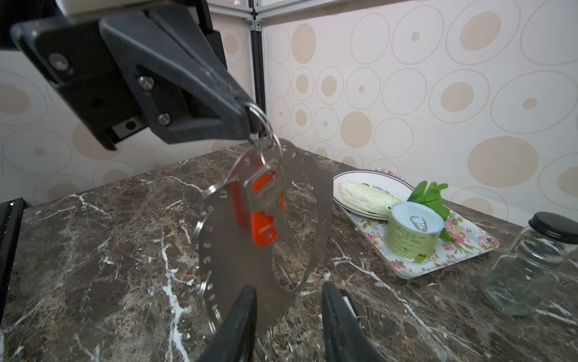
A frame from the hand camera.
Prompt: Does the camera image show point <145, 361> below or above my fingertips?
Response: Below

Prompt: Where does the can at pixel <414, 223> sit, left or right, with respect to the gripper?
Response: Right

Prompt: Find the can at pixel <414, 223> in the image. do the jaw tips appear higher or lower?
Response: Lower

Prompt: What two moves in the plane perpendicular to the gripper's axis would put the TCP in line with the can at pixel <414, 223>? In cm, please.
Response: 19.8 cm to the right, 11.0 cm down

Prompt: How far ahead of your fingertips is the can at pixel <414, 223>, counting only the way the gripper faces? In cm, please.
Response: Approximately 18.7 cm

